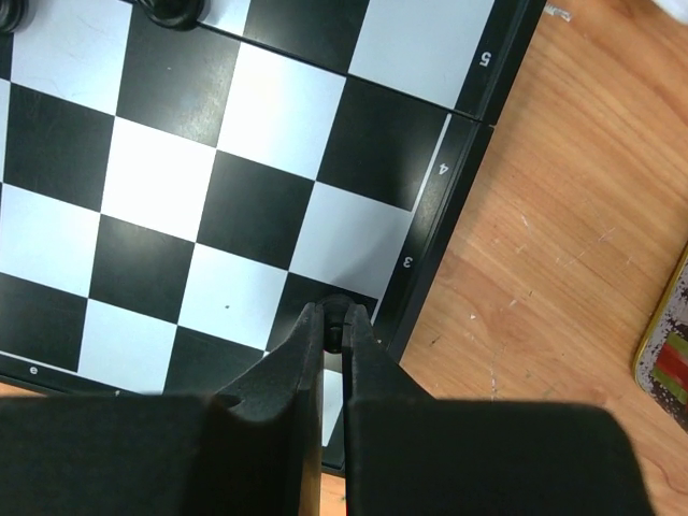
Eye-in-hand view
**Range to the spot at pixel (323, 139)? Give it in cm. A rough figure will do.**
About 14 cm

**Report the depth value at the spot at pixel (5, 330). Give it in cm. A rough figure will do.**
About 17 cm

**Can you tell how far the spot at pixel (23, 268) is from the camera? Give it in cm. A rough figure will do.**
About 16 cm

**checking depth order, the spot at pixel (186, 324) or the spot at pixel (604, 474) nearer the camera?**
The spot at pixel (604, 474)

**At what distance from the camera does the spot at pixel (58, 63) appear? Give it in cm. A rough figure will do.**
About 14 cm

